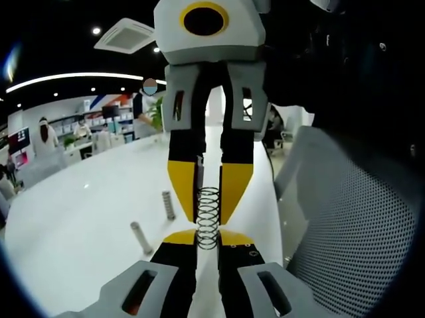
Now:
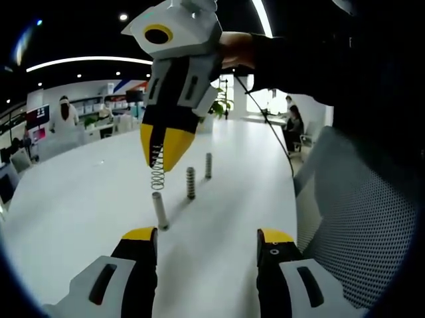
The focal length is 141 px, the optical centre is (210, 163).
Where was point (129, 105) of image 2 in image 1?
[106, 121]
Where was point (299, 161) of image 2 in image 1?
[281, 157]
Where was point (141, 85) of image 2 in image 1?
[116, 100]
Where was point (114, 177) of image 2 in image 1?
[96, 203]
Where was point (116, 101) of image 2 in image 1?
[93, 118]
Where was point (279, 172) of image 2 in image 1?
[259, 178]
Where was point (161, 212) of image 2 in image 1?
[142, 240]
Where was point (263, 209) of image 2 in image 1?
[244, 221]
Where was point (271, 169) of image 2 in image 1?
hidden
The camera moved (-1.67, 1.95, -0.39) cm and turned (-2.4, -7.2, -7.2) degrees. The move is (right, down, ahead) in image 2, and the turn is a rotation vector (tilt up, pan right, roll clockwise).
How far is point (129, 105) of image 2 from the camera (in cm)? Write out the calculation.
In image 1: (106, 121)
Lens distortion: too large to triangulate
Depth by eye ≈ 331.1 cm
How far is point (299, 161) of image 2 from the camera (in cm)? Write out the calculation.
In image 1: (281, 157)
Lens distortion: too large to triangulate
Depth by eye ≈ 240.3 cm
